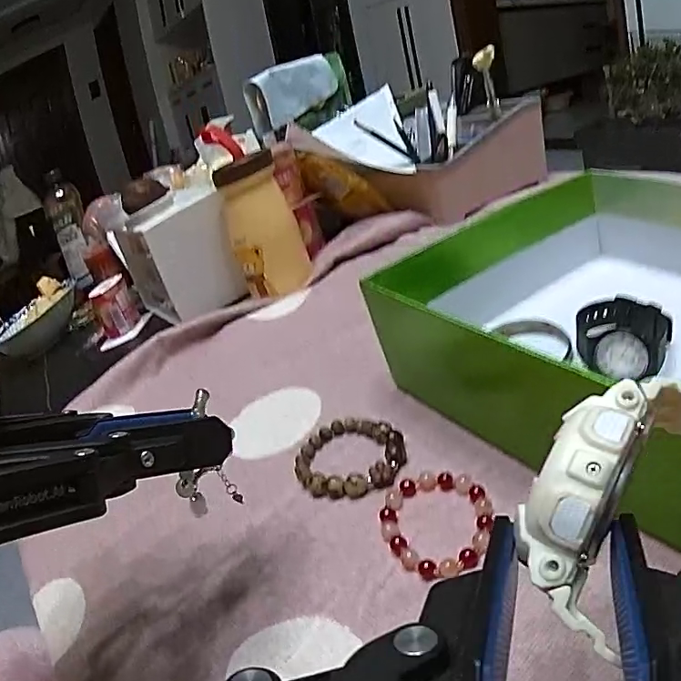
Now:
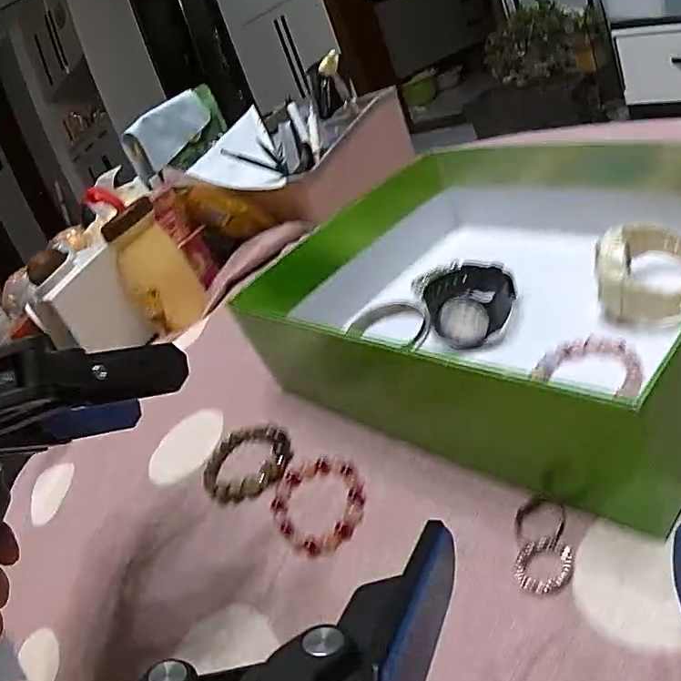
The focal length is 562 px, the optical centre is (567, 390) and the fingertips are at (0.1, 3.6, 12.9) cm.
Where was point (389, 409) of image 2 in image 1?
[527, 434]
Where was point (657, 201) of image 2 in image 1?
out of view
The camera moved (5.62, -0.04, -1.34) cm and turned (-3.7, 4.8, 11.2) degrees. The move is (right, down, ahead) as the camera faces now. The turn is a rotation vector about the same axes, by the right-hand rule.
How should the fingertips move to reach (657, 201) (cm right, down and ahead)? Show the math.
In image 1: out of view, so can't triangulate
Estimated depth ≈ 33.6 cm
Right of the camera ≈ 5.7 cm
Down from the camera ≈ -11.9 cm
Offset = (right, down, depth) - fingertips = (5.7, -11.9, 33.6) - (0.1, 3.6, 12.9) = (5.6, -15.5, 20.7) cm
Is that point where the fingertips would close? no
